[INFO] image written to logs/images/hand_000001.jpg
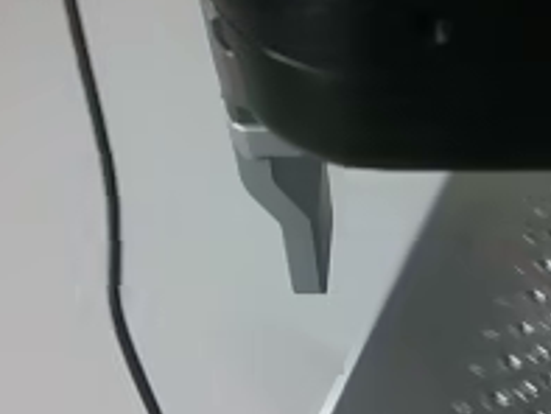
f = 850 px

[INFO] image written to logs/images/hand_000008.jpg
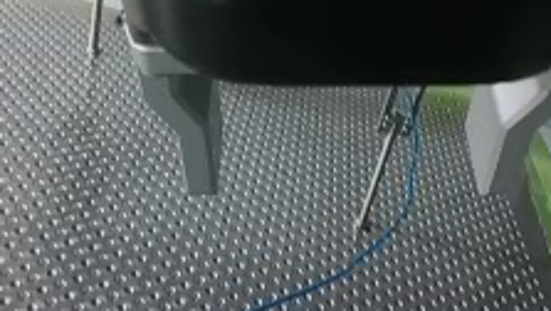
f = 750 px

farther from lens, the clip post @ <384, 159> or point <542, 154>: point <542, 154>
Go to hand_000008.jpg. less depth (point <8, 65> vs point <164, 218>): point <164, 218>
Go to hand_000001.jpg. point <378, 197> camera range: 42 cm
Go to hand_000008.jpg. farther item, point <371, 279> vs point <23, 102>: point <23, 102>
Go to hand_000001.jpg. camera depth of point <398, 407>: 34 cm
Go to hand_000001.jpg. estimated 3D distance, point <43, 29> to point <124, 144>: 9 cm
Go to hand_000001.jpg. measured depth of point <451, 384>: 35 cm
